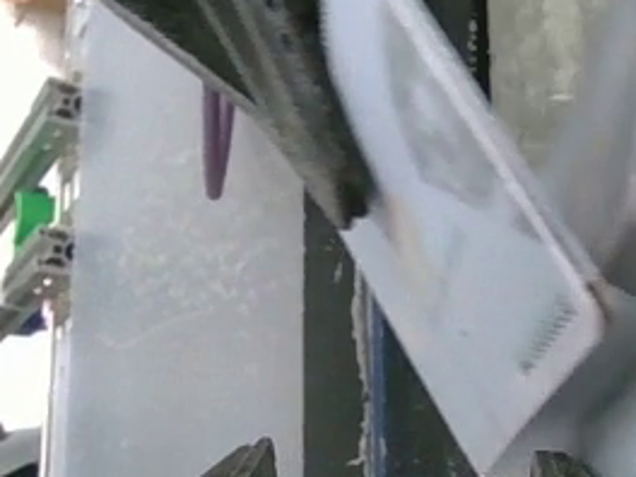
the surface at (263, 85) depth from viewpoint (cm):
16
depth of the surface at (46, 112) (cm):
85
estimated 3D distance, the surface at (239, 316) to the surface at (116, 128) (cm):
29
distance camera to the surface at (61, 396) (cm):
78
the surface at (116, 128) observed depth (cm):
74
the surface at (239, 316) or the surface at (8, 10) farther away:
surface at (8, 10)
